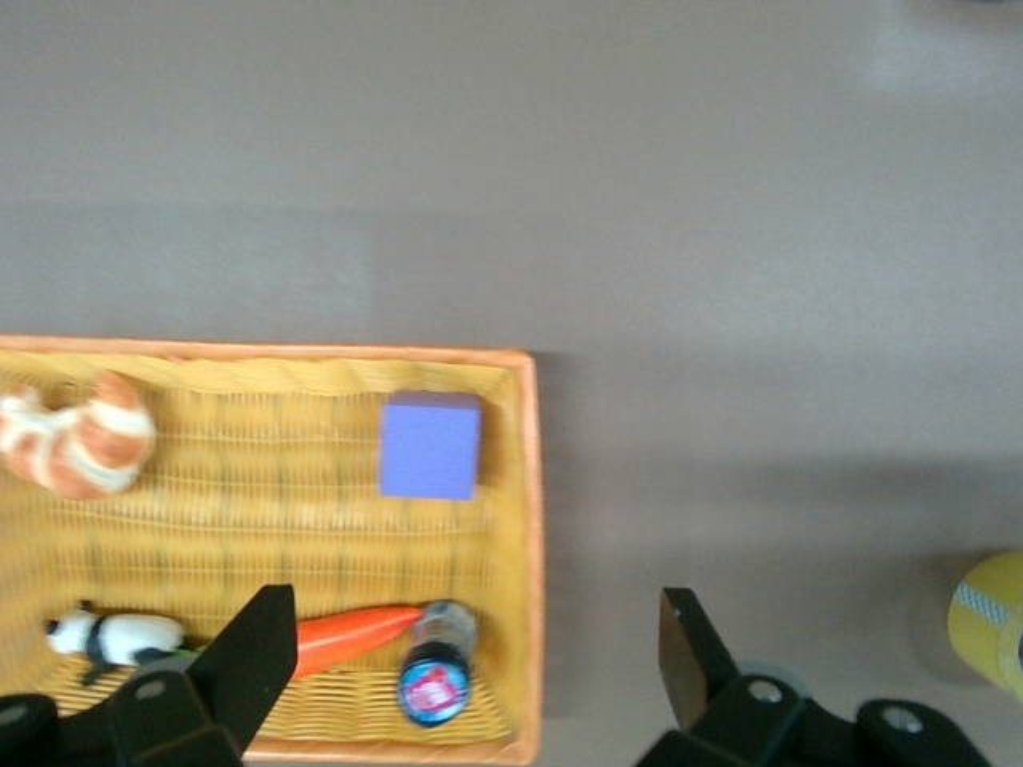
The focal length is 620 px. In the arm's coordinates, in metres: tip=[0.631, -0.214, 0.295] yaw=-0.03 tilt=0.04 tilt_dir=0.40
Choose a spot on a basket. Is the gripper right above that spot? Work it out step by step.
Basket: at (253, 494)
Spot straight below the gripper: (490, 452)
Gap right in the picture ≈ -0.176 m
Gap up in the picture ≈ -0.031 m
Picture right, in the arm's axes = (cos(yaw), sin(yaw)) = (cos(-0.03), sin(-0.03)) = (1.000, -0.030)
Picture up, in the arm's axes = (-sin(yaw), cos(yaw)) = (0.030, 1.000)
Move = gap right · picture right + gap up · picture up = -0.176 · (1.000, -0.030) + (-0.031) · (0.030, 1.000) = (-0.177, -0.026) m
Target = tip + move = (0.631, -0.214) + (-0.177, -0.026) = (0.454, -0.240) m
Length of the move = √((-0.177)² + (-0.026)²) = 0.179 m
Lined up (within 0.02 m)? 0.179 ≥ 0.02, so no
